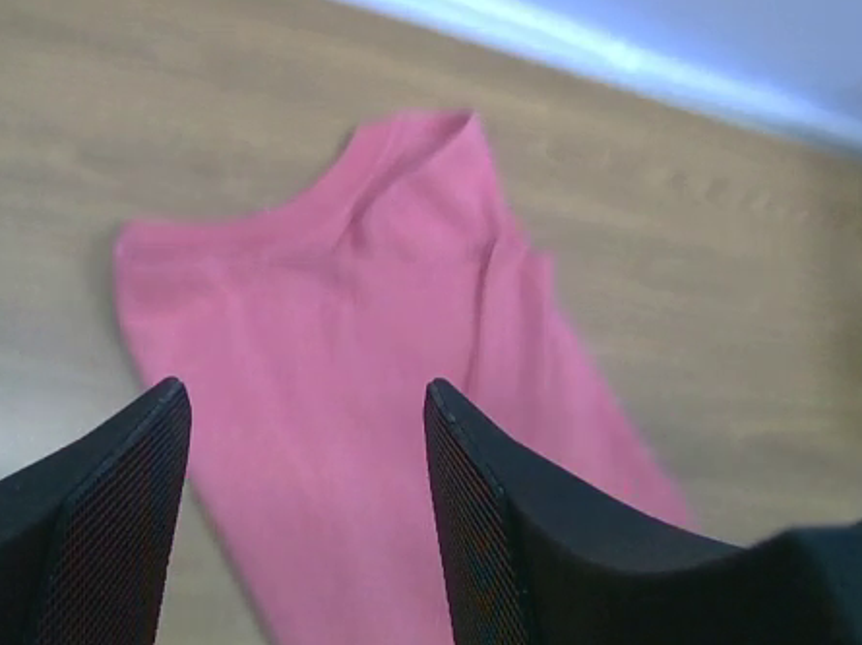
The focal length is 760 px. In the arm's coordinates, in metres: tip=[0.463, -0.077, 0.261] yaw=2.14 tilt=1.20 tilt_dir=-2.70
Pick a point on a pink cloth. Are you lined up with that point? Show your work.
Pink cloth: at (305, 320)
Where the gripper would land if it went straight down: (165, 483)
Error right in the image ≈ 0.067 m
Error up in the image ≈ 0.086 m
Image right, in the arm's axes = (cos(yaw), sin(yaw)) = (cos(2.14), sin(2.14)) = (-0.539, 0.842)
Image up, in the arm's axes = (-sin(yaw), cos(yaw)) = (-0.842, -0.539)
Move = error right × image right + error up × image up = 0.067 × (-0.539, 0.842) + 0.086 × (-0.842, -0.539) = (-0.109, 0.010) m
New position = tip + move = (0.463, -0.077) + (-0.109, 0.010) = (0.354, -0.067) m
Distance to move = √((-0.109)² + 0.010²) = 0.109 m
Lined up (within 0.02 m)? 0.109 ≥ 0.02, so no
